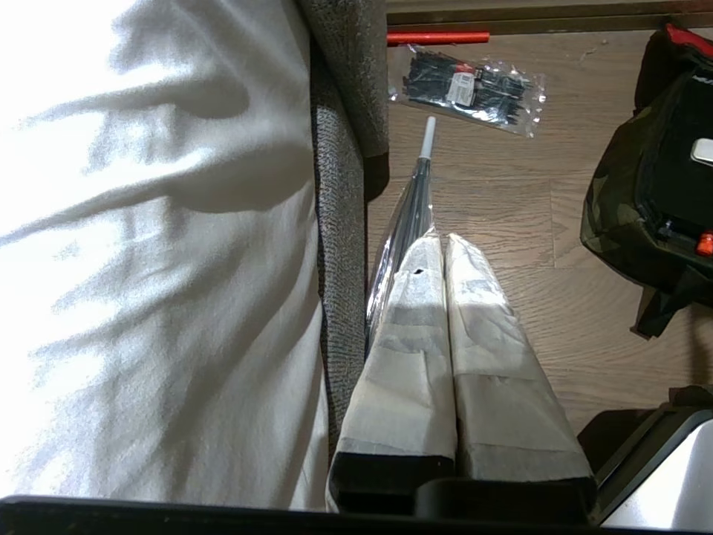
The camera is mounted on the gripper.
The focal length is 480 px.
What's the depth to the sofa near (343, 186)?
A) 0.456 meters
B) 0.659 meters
A
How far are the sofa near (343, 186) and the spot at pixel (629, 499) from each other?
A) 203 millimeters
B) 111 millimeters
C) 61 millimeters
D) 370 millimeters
D
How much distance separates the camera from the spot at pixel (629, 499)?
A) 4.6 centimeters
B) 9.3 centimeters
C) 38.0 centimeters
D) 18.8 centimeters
C
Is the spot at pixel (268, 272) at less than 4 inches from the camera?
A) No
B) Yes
A
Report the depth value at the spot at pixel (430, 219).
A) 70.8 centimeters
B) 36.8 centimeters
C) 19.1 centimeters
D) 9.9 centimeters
A
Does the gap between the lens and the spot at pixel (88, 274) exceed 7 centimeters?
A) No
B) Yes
B
